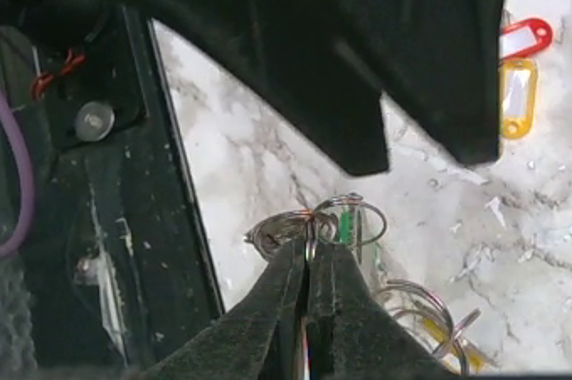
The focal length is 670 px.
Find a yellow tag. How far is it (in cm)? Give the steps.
Position in the image: (519, 74)
Endpoints: (519, 59), (519, 138)
Span in pixels = 138 - 59 = 79 px
True span ~ 4.9 cm
Distance = focal length * true span / span in pixels = 670 * 4.9 / 79 = 41.6 cm
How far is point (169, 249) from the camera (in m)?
0.43
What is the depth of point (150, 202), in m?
0.44
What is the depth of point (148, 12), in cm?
17.5
